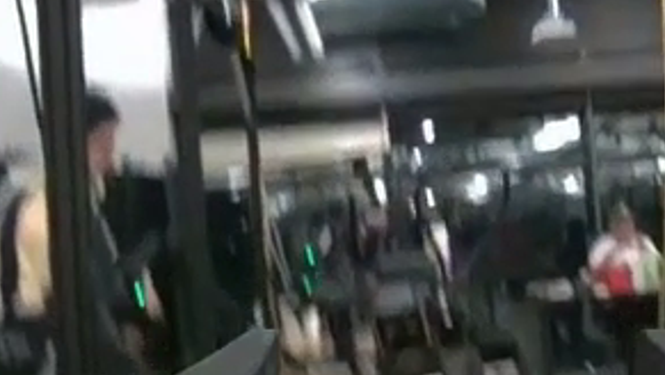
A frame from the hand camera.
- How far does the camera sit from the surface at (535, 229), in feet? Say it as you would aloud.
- fourteen feet
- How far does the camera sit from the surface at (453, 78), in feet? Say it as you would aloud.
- fifteen feet
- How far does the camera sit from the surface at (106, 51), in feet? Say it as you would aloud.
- eleven feet
